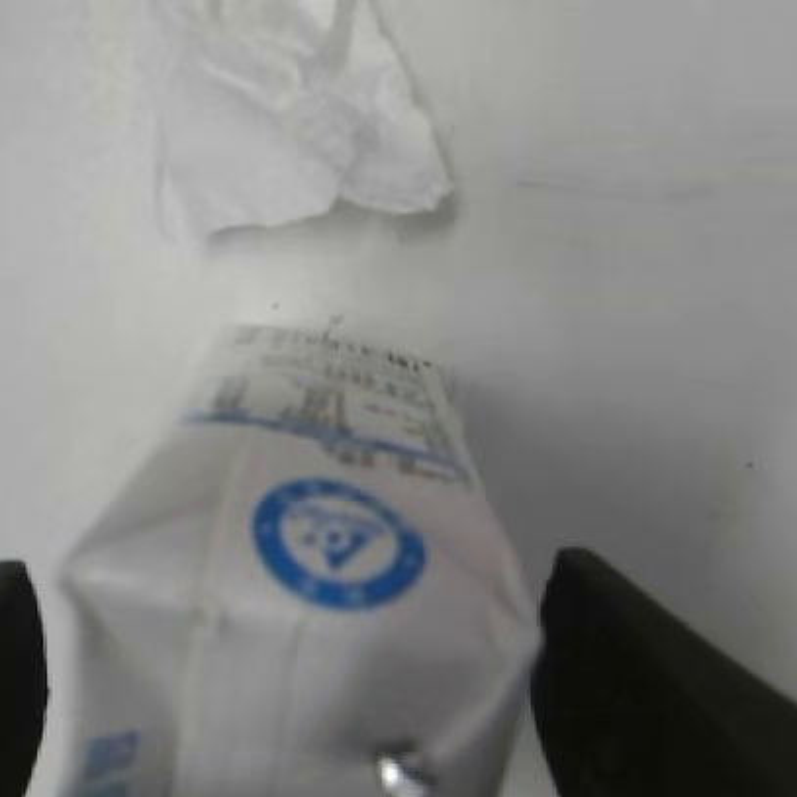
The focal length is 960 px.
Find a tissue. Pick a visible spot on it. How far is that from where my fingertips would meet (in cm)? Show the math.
Where the fingertips would meet: at (292, 635), depth ≈ 12.1 cm
Tissue: at (290, 116), depth ≈ 13.4 cm
Forward = object depth - fingertip depth = 13.4 - 12.1 = 1.3 cm
Right of the fingertips ≈ 0.0 cm
Down from the fingertips ≈ -6.9 cm
Total distance = √(forward² + right² + down²) = √(1.3² + 0.0² + (-6.9)²) = 7.0 cm
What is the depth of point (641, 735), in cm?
9.1
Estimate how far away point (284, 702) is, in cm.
7.3
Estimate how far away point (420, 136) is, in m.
0.142
